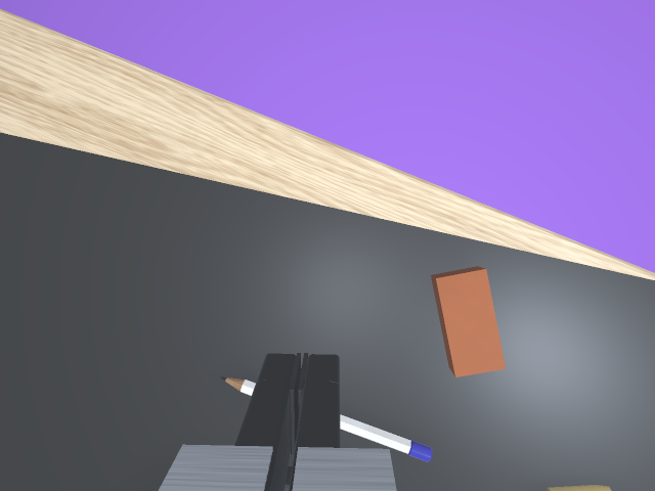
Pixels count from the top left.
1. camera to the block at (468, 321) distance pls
I'd estimate 24.3 cm.
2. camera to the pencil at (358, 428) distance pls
I'd estimate 26.0 cm.
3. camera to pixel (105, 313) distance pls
I'd estimate 27.8 cm.
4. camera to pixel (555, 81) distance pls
I'd estimate 97.2 cm.
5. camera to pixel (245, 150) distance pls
I'd estimate 26.8 cm.
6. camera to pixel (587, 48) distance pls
I'd estimate 96.3 cm.
